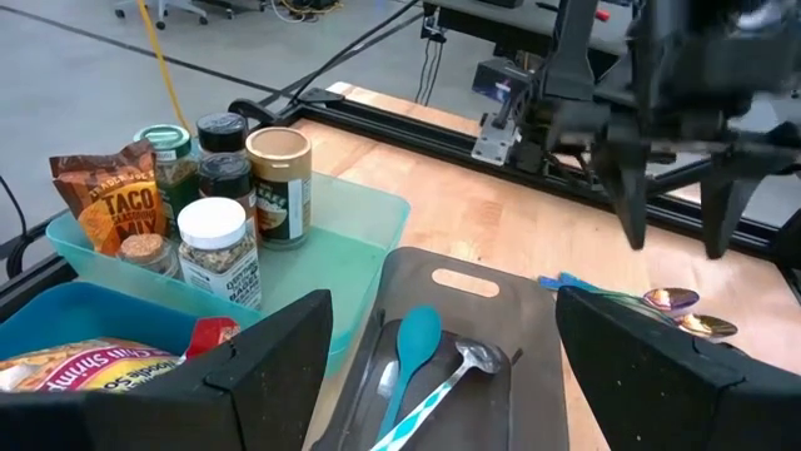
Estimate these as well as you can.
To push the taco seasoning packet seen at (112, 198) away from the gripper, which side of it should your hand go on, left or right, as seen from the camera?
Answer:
right
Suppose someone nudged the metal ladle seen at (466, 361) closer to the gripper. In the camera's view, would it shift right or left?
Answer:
left
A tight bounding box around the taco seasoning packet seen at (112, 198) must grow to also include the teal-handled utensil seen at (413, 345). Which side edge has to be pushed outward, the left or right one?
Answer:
right
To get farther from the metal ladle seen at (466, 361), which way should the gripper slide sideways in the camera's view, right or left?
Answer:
left
